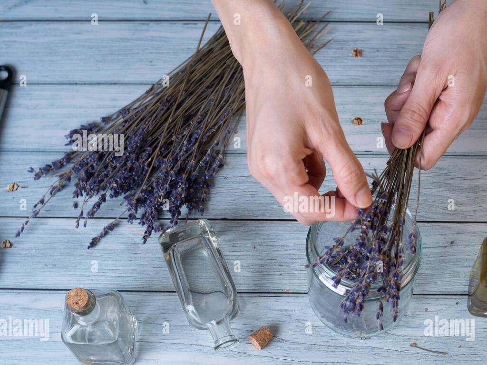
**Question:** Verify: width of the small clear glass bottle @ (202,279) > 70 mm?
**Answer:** No.

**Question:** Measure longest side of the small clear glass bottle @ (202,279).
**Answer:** I make the small clear glass bottle @ (202,279) about 129 mm.

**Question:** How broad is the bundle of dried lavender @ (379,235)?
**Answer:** Looks like 57 mm.

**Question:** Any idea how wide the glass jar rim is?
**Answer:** Roughly 100 mm.

